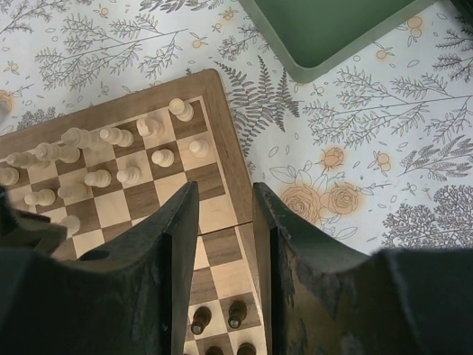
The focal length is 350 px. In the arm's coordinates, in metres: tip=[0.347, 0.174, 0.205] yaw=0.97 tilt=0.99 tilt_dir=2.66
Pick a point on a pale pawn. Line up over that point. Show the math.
Pale pawn: at (182, 109)
Spot straight below the gripper: (260, 188)
Error right in the image ≈ -0.059 m
Error up in the image ≈ 0.066 m
Image right, in the arm's axes = (cos(yaw), sin(yaw)) = (cos(0.97), sin(0.97)) = (0.565, 0.825)
Image up, in the arm's axes = (-sin(yaw), cos(yaw)) = (-0.825, 0.565)
Move = error right × image right + error up × image up = -0.059 × (0.565, 0.825) + 0.066 × (-0.825, 0.565) = (-0.088, -0.011) m
Target = tip + move = (0.347, 0.174) + (-0.088, -0.011) = (0.259, 0.163) m
Length of the move = √((-0.088)² + (-0.011)²) = 0.089 m
Lined up before the move (within 0.02 m)? 0.089 ≥ 0.02, so no
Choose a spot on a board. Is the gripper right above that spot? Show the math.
Board: at (110, 210)
Spot straight below the gripper: (260, 188)
Error right in the image ≈ -0.138 m
Error up in the image ≈ -0.020 m
Image right, in the arm's axes = (cos(yaw), sin(yaw)) = (cos(0.97), sin(0.97)) = (0.565, 0.825)
Image up, in the arm's axes = (-sin(yaw), cos(yaw)) = (-0.825, 0.565)
Move = error right × image right + error up × image up = -0.138 × (0.565, 0.825) + (-0.020) × (-0.825, 0.565) = (-0.061, -0.125) m
Target = tip + move = (0.347, 0.174) + (-0.061, -0.125) = (0.286, 0.049) m
Length of the move = √((-0.061)² + (-0.125)²) = 0.139 m
Lined up (within 0.02 m)? 0.139 ≥ 0.02, so no
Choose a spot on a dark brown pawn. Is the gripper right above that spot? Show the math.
Dark brown pawn: at (202, 316)
Spot straight below the gripper: (260, 188)
Error right in the image ≈ -0.049 m
Error up in the image ≈ -0.110 m
Image right, in the arm's axes = (cos(yaw), sin(yaw)) = (cos(0.97), sin(0.97)) = (0.565, 0.825)
Image up, in the arm's axes = (-sin(yaw), cos(yaw)) = (-0.825, 0.565)
Move = error right × image right + error up × image up = -0.049 × (0.565, 0.825) + (-0.110) × (-0.825, 0.565) = (0.063, -0.103) m
Target = tip + move = (0.347, 0.174) + (0.063, -0.103) = (0.410, 0.071) m
Length of the move = √(0.063² + (-0.103)²) = 0.121 m
Lined up (within 0.02 m)? 0.121 ≥ 0.02, so no
